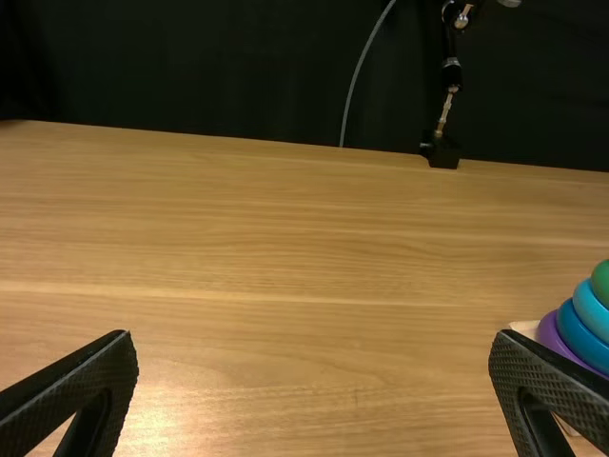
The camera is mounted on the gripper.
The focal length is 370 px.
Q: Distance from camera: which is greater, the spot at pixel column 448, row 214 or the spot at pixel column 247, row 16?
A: the spot at pixel column 247, row 16
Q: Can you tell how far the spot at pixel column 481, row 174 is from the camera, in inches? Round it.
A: roughly 23 inches
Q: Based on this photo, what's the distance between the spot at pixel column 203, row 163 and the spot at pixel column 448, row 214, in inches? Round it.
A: roughly 13 inches
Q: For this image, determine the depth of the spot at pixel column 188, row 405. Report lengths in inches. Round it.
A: roughly 9 inches
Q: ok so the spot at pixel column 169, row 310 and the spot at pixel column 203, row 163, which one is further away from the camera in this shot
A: the spot at pixel column 203, row 163
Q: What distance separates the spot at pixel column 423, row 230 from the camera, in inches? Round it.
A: roughly 17 inches
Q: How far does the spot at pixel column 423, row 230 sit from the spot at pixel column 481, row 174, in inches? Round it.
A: roughly 9 inches
